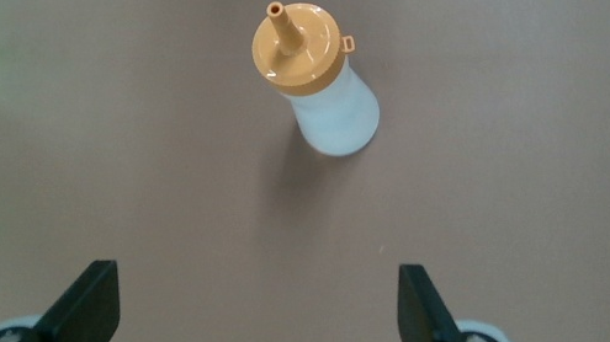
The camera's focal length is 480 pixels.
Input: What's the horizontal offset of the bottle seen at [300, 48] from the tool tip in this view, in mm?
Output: 15 millimeters to the right
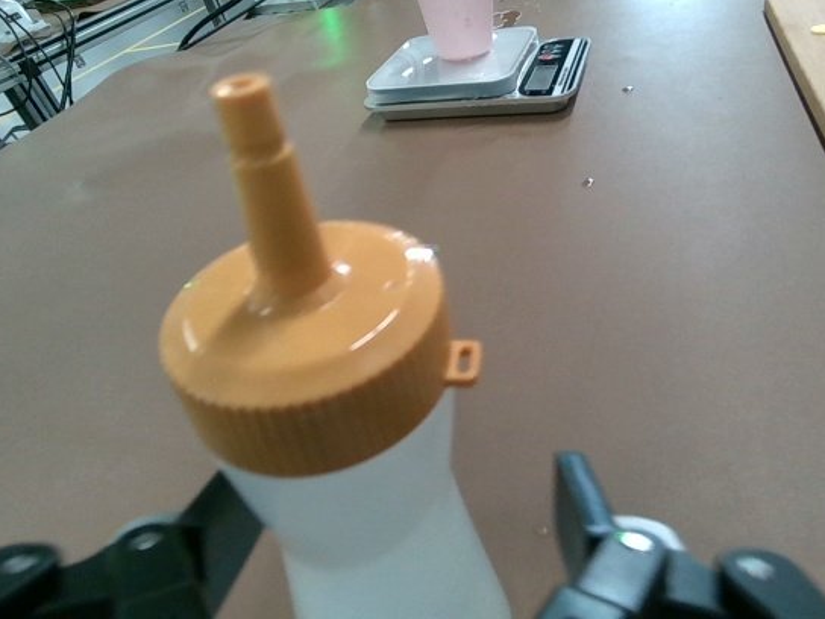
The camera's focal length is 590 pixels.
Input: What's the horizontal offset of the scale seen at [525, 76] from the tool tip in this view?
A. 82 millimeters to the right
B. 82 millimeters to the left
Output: A
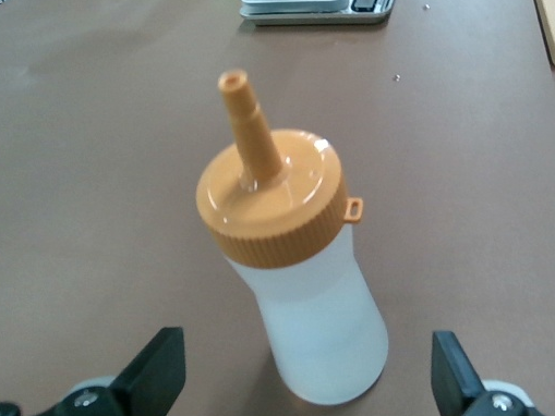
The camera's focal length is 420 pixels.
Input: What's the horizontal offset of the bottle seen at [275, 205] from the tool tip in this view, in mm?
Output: 10 millimeters to the left
